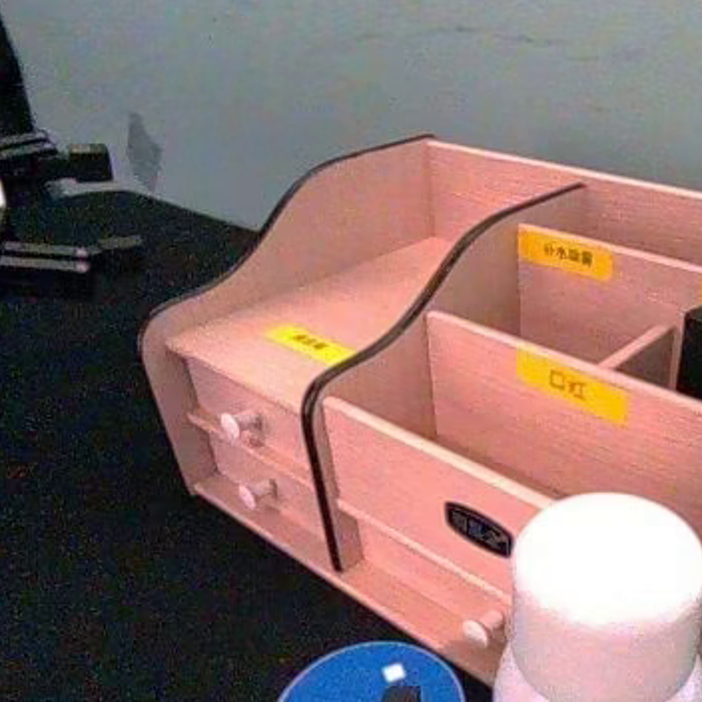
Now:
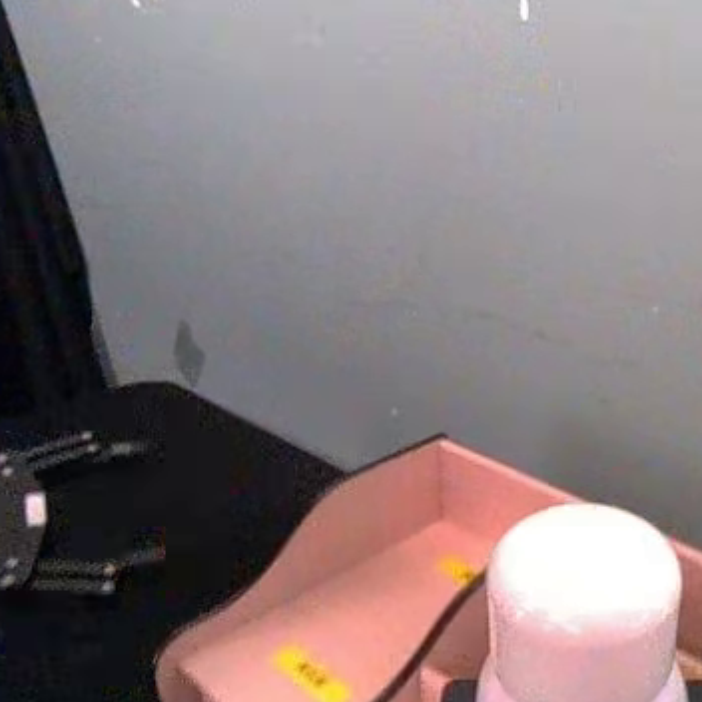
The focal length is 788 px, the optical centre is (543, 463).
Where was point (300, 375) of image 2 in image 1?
[266, 149]
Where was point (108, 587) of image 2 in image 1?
[83, 267]
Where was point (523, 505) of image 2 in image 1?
[520, 191]
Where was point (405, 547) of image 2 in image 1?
[396, 255]
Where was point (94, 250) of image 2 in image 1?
[25, 43]
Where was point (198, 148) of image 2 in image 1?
out of view
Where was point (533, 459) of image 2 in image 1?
hidden
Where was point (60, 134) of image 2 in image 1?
out of view
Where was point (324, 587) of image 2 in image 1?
[313, 284]
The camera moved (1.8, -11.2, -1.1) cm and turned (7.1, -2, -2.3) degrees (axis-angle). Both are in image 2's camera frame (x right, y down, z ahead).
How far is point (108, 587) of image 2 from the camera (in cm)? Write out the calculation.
Match in image 1: (83, 267)
Lens distortion: small
Without the rotation = (83, 267) rotated by (-7.1, 2, 2.3) degrees = (135, 354)
Shift in y = 354 - 587 = -233 px
Pixels from centre = 354 - 463 = -109 px
Depth = (focal length × move down - pixels from centre × move ahead) / shift = (788 × (-11.2) - (-109) × (-1.1)) / (-233) = (-8825.6 - 119.9) / (-233) = -8945.5 / (-233) = 38.4 cm
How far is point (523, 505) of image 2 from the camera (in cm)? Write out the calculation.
Match in image 1: (520, 191)
Lens distortion: small
Without the rotation = (520, 191) rotated by (-7.1, 2, 2.3) degrees = (556, 296)
Shift in y = 296 - 505 = -209 px
Pixels from centre = 296 - 463 = -167 px
Depth = (focal length × move down - pixels from centre × move ahead) / shift = (788 × (-11.2) - (-167) × (-1.1)) / (-209) = (-8825.6 - 183.7) / (-209) = -9009.3 / (-209) = 43.1 cm
